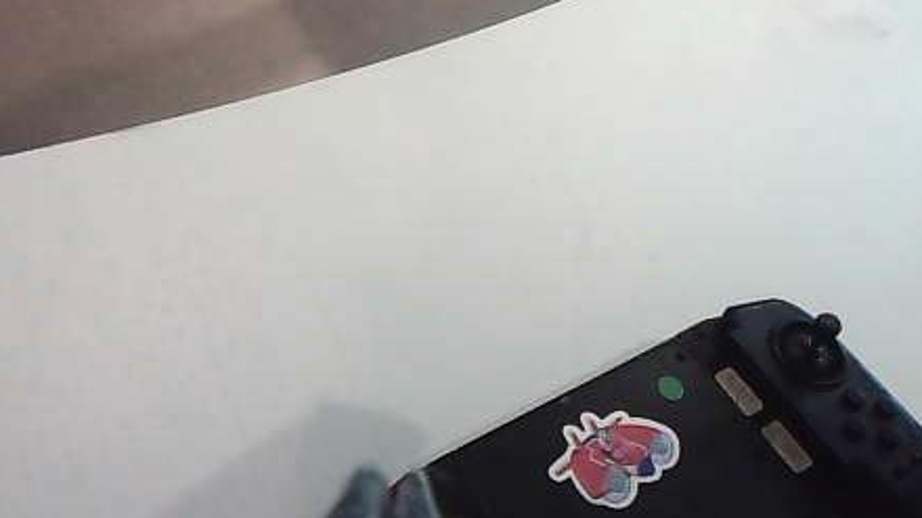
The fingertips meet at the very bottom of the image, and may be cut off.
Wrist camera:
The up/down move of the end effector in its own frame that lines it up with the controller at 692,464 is 19.8 cm down.
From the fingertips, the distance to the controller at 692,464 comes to 28.3 cm.
